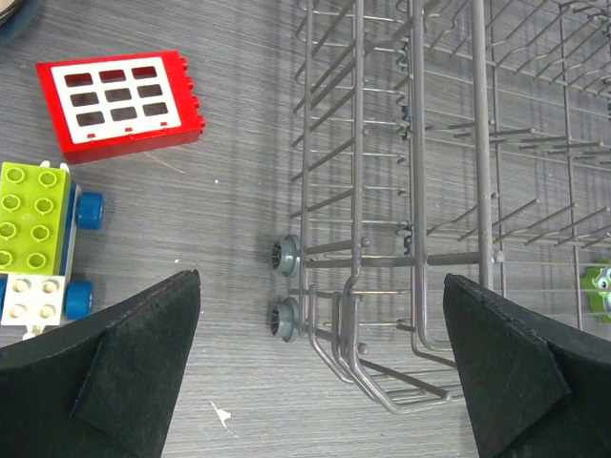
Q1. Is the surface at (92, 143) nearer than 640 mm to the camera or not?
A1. yes

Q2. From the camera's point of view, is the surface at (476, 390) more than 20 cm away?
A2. no

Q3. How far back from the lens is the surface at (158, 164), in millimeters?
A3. approximately 337 mm

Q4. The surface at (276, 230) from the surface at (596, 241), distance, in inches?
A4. approximately 16.0 in

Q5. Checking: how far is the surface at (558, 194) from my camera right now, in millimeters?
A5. approximately 487 mm

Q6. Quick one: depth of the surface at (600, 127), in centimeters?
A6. approximately 52.7 cm

